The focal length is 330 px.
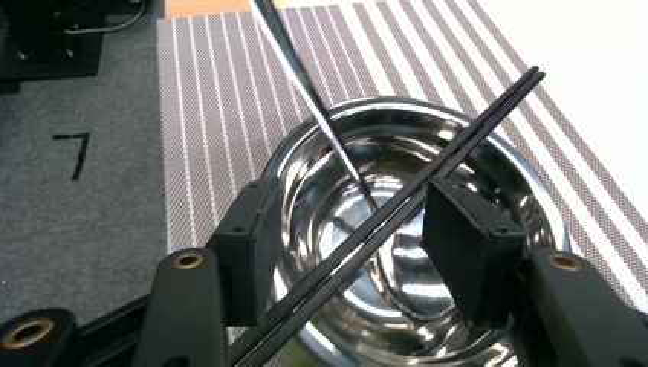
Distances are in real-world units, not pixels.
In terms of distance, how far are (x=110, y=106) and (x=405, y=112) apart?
1129 mm

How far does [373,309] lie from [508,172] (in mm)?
96

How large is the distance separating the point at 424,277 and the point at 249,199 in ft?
0.360

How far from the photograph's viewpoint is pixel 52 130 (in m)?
0.972

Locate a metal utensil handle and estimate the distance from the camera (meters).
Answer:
(306,84), 0.156 meters

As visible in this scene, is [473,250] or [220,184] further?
[220,184]

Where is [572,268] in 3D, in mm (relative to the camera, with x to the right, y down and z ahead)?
(48, 16, 63)

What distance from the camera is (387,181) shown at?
192 millimetres

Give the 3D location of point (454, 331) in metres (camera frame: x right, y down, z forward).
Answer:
(0.060, 0.068, 0.150)

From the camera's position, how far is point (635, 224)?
21.0 cm

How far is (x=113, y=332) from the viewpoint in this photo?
0.204 feet

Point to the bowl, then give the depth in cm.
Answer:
(340, 225), 18.3 cm

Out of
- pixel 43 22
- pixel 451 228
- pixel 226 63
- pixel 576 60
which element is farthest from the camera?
pixel 43 22

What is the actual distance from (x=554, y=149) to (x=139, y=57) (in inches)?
50.15

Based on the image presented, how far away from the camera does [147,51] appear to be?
115.4 cm

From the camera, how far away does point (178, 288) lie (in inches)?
2.31

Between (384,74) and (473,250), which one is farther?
(384,74)

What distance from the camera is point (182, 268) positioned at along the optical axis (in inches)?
2.52

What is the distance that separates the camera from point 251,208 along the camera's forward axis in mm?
82
